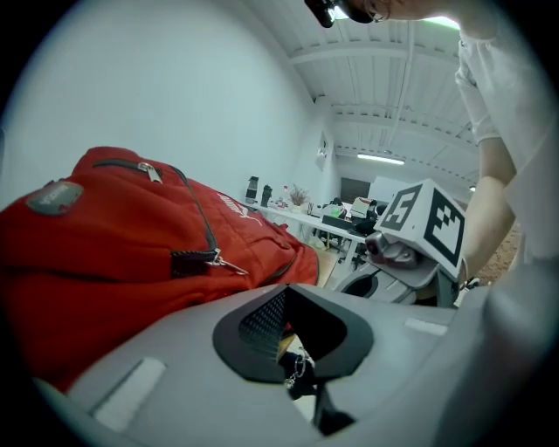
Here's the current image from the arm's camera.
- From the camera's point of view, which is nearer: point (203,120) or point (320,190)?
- Closer: point (203,120)
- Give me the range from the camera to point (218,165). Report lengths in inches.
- Somewhere near 36.3 in.
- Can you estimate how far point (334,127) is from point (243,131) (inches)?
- Around 89.4 in.
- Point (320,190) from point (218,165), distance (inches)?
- The distance is about 78.6 in.
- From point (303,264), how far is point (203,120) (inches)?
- They're about 42.1 in apart.
